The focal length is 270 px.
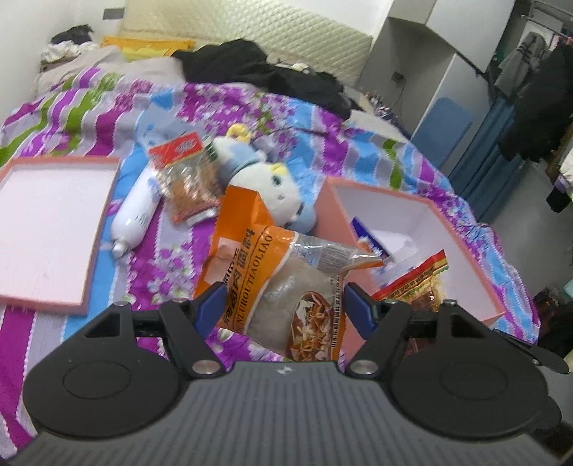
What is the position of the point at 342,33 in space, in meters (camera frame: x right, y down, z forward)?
(0.419, -1.410, 1.579)

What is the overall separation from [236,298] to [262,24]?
1932mm

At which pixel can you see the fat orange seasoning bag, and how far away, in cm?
(275, 283), 13.7 cm

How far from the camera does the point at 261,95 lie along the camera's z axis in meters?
0.714

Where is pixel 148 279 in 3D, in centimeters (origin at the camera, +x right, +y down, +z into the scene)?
(-19.5, 7.8, 34.0)

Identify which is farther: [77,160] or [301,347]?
[77,160]

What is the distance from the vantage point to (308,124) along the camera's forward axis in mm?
739

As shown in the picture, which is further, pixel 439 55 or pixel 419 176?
pixel 439 55

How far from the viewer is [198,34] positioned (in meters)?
1.398

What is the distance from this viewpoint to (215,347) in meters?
0.317

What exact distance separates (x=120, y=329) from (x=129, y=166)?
549mm

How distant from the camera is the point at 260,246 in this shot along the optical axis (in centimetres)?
14.0

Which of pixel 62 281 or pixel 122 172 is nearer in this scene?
pixel 62 281

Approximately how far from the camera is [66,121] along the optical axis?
500 mm

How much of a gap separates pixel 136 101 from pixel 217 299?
70.5 cm

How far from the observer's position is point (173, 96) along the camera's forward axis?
1.988 feet

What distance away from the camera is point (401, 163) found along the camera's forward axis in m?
0.846

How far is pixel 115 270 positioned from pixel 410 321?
0.400 metres
